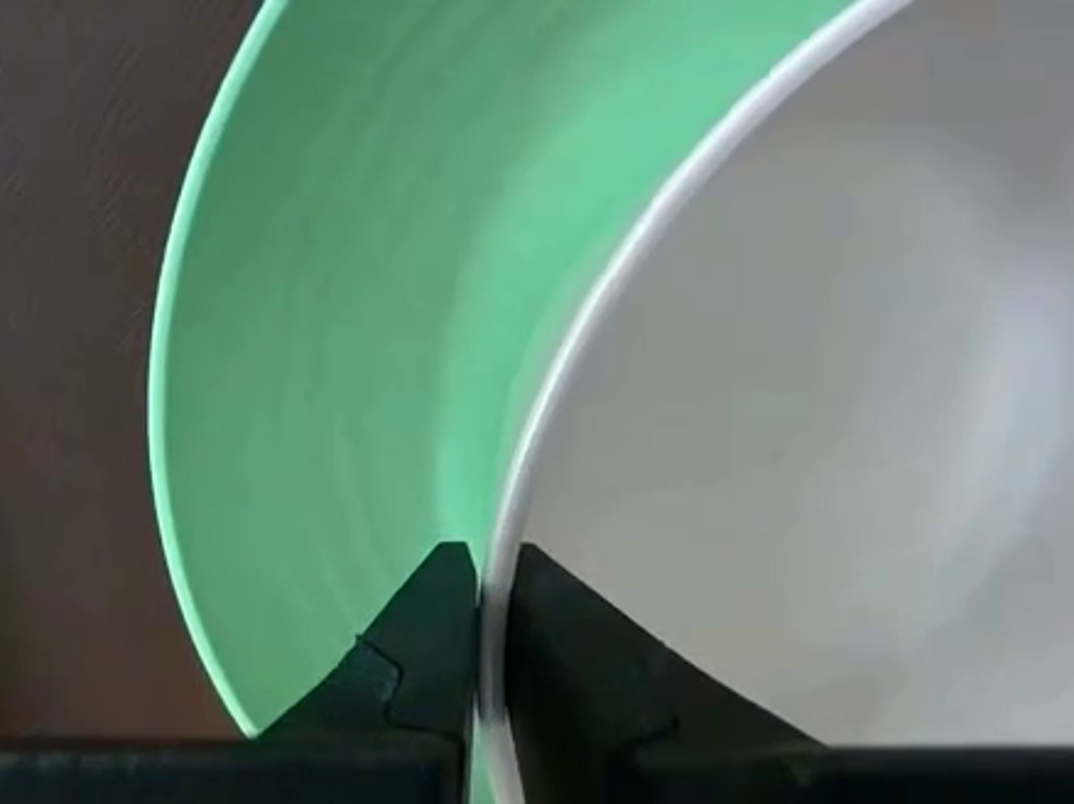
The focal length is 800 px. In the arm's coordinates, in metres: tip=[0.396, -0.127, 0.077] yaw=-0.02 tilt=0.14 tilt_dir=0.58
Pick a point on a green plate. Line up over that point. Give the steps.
Green plate: at (319, 368)
Where the gripper would land: (434, 452)
Error right in the image ≈ -0.024 m
Error up in the image ≈ 0.022 m
Image right, in the arm's axes = (cos(yaw), sin(yaw)) = (cos(-0.02), sin(-0.02)) = (1.000, -0.020)
Image up, in the arm's axes = (-sin(yaw), cos(yaw)) = (0.020, 1.000)
Move = error right · image right + error up · image up = -0.024 · (1.000, -0.020) + 0.022 · (0.020, 1.000) = (-0.024, 0.022) m
Target = tip + move = (0.396, -0.127) + (-0.024, 0.022) = (0.372, -0.105) m
Length of the move = √((-0.024)² + 0.022²) = 0.033 m
Lined up before moving (within 0.02 m)? 0.033 ≥ 0.02, so no
